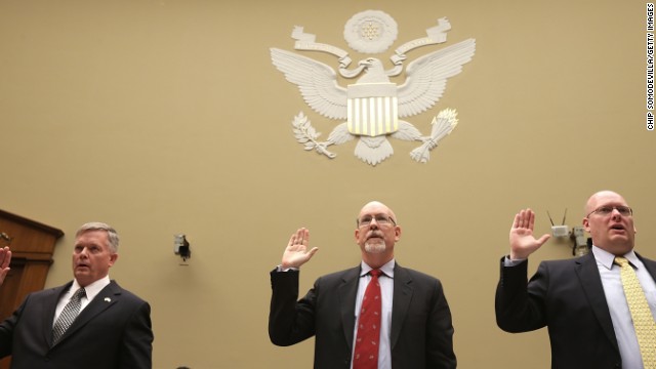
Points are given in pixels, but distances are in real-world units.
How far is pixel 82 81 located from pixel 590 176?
185 inches

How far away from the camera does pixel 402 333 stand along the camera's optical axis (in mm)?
2496

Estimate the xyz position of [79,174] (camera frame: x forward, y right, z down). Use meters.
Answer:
(5.43, -2.25, -0.09)

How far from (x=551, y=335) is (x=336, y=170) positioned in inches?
119

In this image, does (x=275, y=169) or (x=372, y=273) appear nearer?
(x=372, y=273)

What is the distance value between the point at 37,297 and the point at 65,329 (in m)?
0.28

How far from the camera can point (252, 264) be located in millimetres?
5125

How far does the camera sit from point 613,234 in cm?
258

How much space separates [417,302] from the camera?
8.51 feet

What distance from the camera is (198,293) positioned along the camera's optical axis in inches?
200

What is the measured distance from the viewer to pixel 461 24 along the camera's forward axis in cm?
562

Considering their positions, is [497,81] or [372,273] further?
[497,81]

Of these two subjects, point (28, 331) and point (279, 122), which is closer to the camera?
point (28, 331)

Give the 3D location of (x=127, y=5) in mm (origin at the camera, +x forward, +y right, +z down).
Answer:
(5887, -1971, -1759)

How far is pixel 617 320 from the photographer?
236 centimetres

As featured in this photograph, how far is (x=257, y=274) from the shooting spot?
5105 mm

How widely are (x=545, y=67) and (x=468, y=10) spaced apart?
2.93 feet

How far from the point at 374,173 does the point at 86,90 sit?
9.29 ft

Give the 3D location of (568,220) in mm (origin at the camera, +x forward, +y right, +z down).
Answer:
(5004, 2009, 304)

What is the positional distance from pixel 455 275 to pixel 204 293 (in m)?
2.12

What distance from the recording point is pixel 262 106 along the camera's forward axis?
18.2 ft
